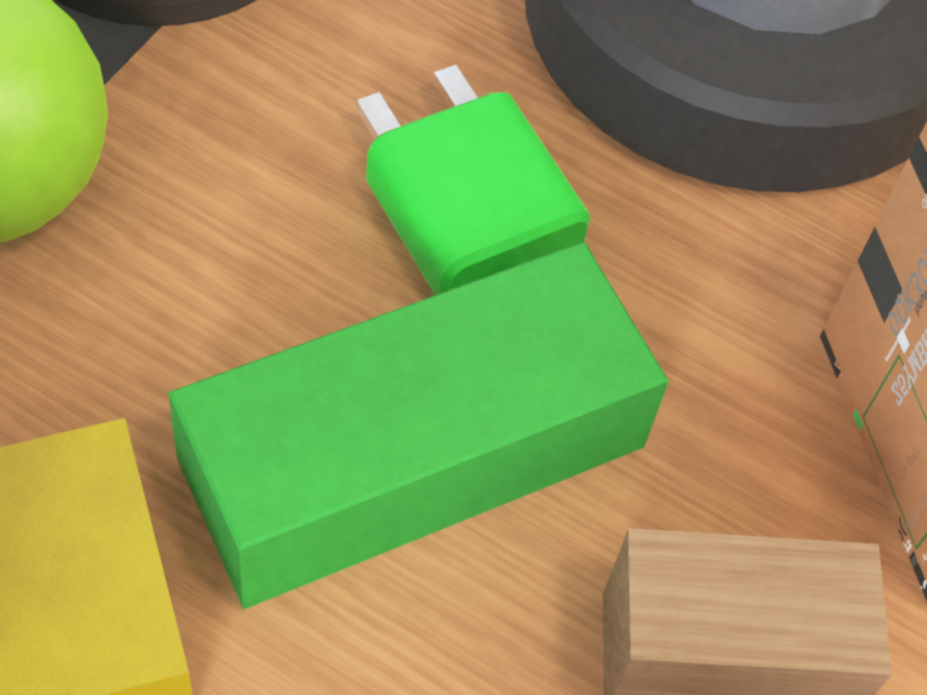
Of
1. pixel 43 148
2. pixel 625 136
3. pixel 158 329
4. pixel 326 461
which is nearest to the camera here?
pixel 326 461

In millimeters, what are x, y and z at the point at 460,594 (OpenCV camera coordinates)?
(-1, 55, 385)

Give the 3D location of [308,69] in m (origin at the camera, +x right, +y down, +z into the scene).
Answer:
(-0.041, -0.073, 0.457)

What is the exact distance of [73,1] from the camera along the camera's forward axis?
458 millimetres

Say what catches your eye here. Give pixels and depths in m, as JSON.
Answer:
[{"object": "plug", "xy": [469, 185], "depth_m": 0.416}]

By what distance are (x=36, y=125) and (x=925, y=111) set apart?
21.6cm

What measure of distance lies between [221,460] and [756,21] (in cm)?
17.5

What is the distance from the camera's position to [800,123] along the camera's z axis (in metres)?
0.421

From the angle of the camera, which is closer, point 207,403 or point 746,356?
point 207,403

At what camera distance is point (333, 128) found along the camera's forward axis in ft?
1.469

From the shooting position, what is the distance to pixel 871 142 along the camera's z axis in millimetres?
433

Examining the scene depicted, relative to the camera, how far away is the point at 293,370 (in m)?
0.372

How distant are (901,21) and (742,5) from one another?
0.043 m

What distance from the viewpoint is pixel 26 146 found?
382mm

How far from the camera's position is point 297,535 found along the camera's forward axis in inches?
14.07

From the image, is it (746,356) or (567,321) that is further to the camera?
(746,356)

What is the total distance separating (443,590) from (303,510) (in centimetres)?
4.6

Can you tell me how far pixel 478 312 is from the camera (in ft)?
1.257
